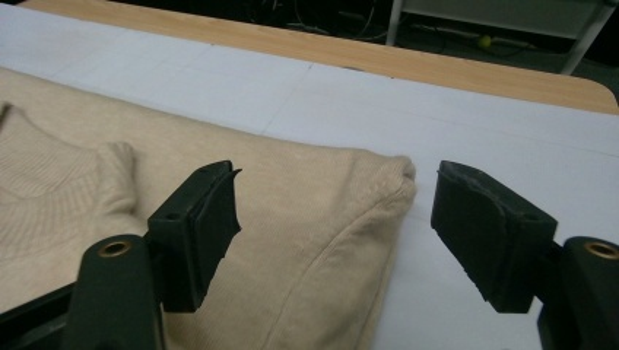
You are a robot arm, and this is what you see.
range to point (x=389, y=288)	16.7 cm
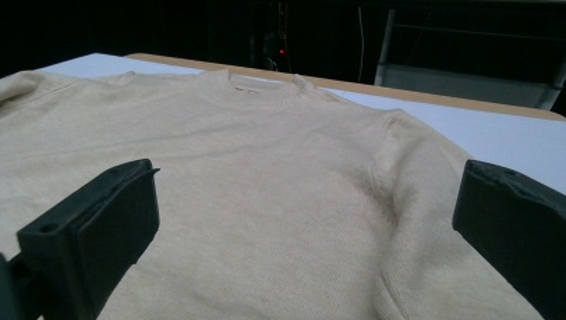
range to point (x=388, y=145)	28.9 cm
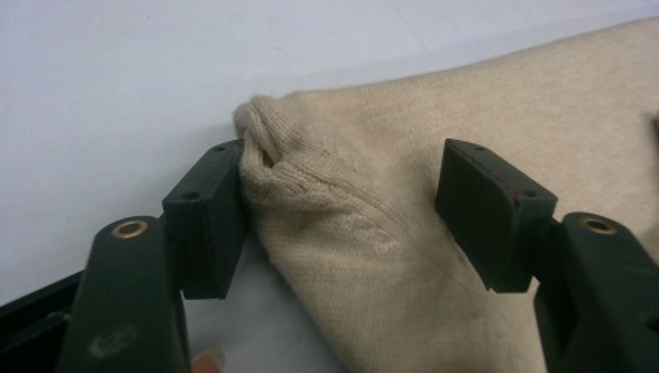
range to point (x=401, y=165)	13.1 cm
